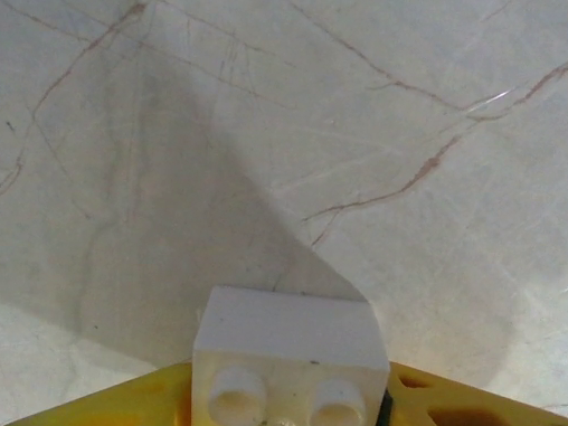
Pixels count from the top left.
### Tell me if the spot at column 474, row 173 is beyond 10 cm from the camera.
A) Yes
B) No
B

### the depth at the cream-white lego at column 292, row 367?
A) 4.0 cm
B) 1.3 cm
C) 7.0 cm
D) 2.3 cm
C

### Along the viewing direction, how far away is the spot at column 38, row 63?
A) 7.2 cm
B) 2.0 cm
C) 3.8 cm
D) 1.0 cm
A

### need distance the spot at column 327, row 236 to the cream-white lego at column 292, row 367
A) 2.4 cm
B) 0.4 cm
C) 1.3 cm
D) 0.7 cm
A

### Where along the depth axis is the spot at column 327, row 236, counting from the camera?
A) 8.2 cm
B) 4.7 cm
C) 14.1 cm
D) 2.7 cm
A

